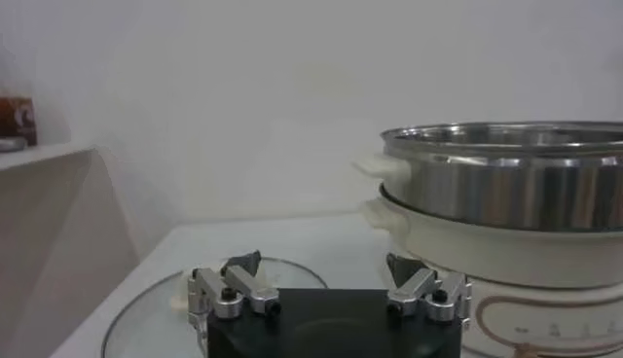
camera range to pixel (336, 223) ... 29.1 in
pixel (66, 142) z distance from camera ... 27.7 in
direct distance pixel (336, 223)–pixel (523, 115) ... 20.2 in
estimated depth of pixel (523, 115) ... 29.7 in
Euclidean pixel (186, 38)–pixel (601, 26) ... 35.6 in
distant one of pixel (324, 191), pixel (258, 22) ... pixel (324, 191)
range to pixel (186, 38) ... 26.5 in
